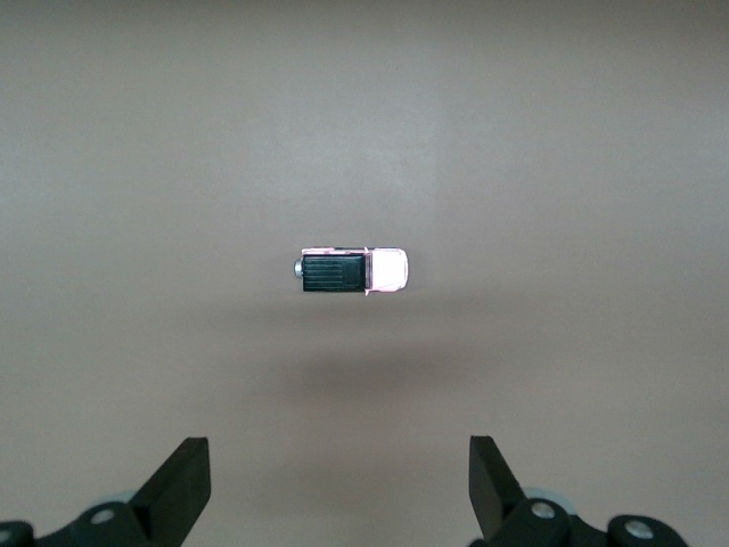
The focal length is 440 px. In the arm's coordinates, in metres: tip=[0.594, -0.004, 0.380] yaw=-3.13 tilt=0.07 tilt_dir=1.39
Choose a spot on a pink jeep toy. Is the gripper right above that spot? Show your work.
Pink jeep toy: at (352, 270)
Where the gripper would land: (363, 284)
Gap right in the image ~ -0.012 m
Gap up in the image ~ 0.017 m
Image right, in the arm's axes = (cos(yaw), sin(yaw)) = (cos(-3.13), sin(-3.13)) = (-1.000, -0.012)
Image up, in the arm's axes = (-sin(yaw), cos(yaw)) = (0.012, -1.000)
Move = gap right * image right + gap up * image up = -0.012 * (-1.000, -0.012) + 0.017 * (0.012, -1.000) = (0.012, -0.017) m
Goal = tip + move = (0.594, -0.004) + (0.012, -0.017) = (0.606, -0.021) m
Length of the move = sqrt(0.012**2 + (-0.017)**2) = 0.021 m
Lined up (within 0.02 m)? 0.021 >= 0.02, so no
